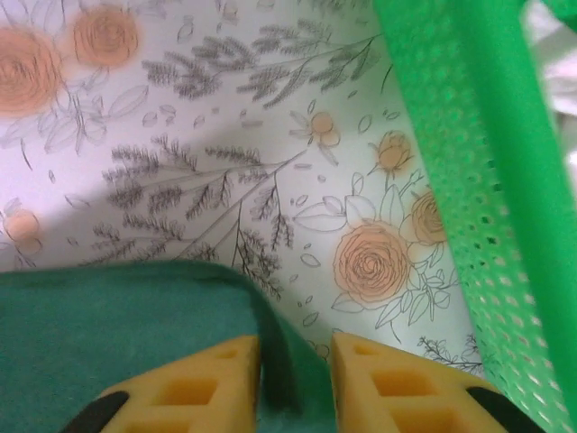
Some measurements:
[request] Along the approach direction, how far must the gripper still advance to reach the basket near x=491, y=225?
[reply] 37 mm
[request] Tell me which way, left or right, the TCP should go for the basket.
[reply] Right
